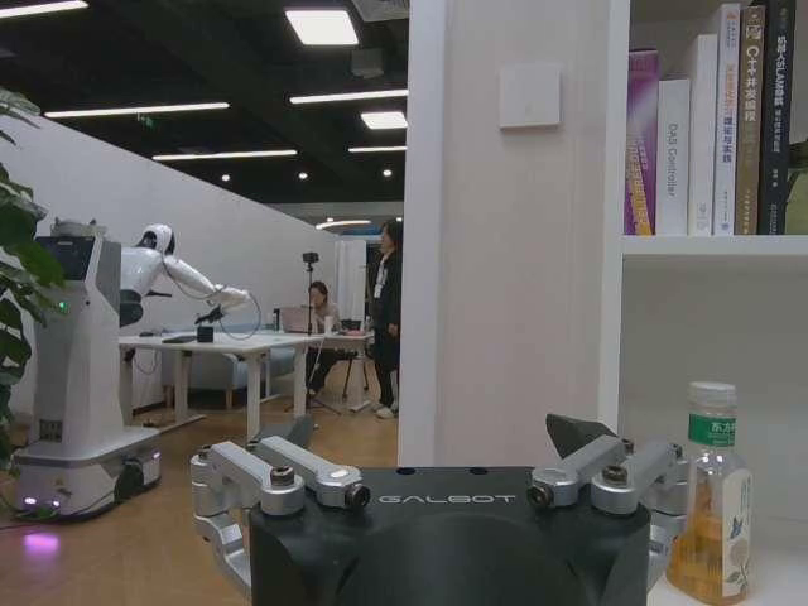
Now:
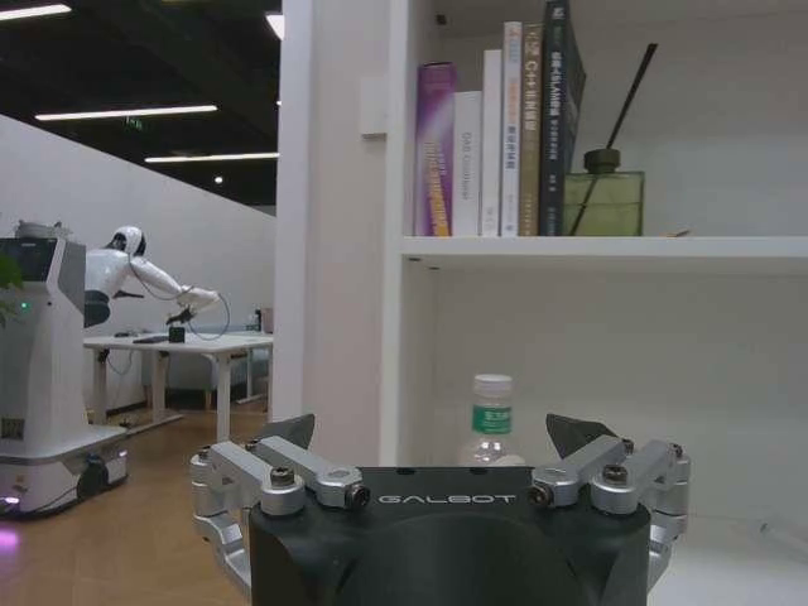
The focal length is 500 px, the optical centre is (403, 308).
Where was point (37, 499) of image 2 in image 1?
[77, 502]
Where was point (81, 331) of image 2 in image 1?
[117, 330]
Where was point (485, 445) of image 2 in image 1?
[705, 457]
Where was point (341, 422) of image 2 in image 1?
[477, 429]
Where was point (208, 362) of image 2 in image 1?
[230, 362]
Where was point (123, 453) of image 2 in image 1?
[156, 455]
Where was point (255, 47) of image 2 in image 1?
[273, 44]
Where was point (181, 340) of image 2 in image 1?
[209, 339]
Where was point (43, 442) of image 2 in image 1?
[82, 444]
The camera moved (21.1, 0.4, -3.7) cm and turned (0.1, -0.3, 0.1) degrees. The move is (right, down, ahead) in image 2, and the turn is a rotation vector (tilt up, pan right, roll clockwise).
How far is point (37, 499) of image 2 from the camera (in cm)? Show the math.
In image 1: (77, 502)
Lens distortion: small
With the camera's turn undone = (77, 502) rotated by (-0.1, 0.3, -0.1) degrees = (81, 503)
Shift in x = 81 − 37 = 44 px
Pixels from centre = 81 − 403 = -322 px
Depth = (focal length × move right − pixels from centre × move ahead) / shift = (500 × 21.1 − (-322) × (-3.7)) / 44 = (10550 − 1191.4) / 44 = 9358.6 / 44 = 212.7 cm
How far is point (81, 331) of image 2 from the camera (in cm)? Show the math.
In image 1: (117, 330)
Lens distortion: small
With the camera's turn undone = (117, 330) rotated by (-0.1, 0.3, -0.1) degrees = (120, 331)
Shift in x = 120 − 81 = 39 px
Pixels from centre = 120 − 403 = -283 px
Depth = (focal length × move right − pixels from centre × move ahead) / shift = (500 × 21.1 − (-283) × (-3.7)) / 39 = (10550 − 1047.1) / 39 = 9502.9 / 39 = 243.7 cm
